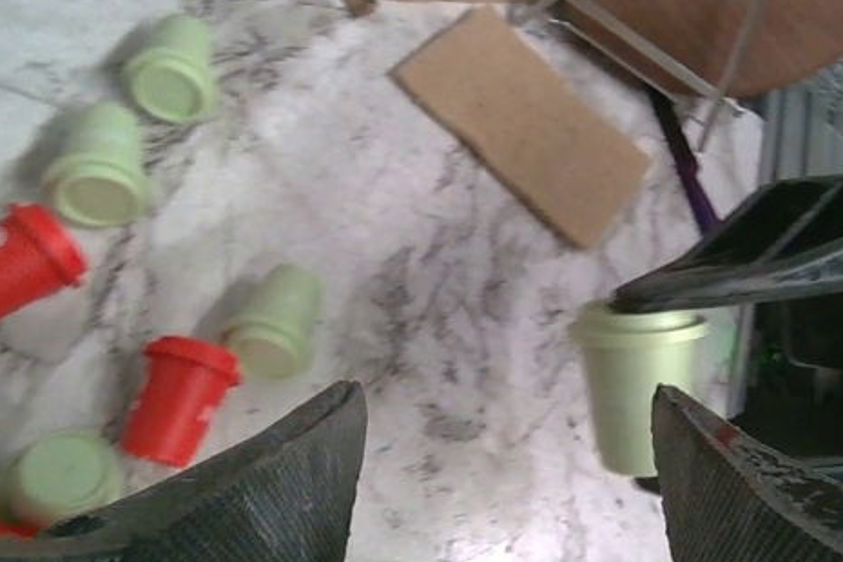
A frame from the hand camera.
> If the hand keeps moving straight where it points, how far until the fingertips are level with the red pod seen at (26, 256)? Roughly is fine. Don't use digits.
Nine centimetres
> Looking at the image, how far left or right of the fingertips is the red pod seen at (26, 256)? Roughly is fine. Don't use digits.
Sixteen centimetres to the left
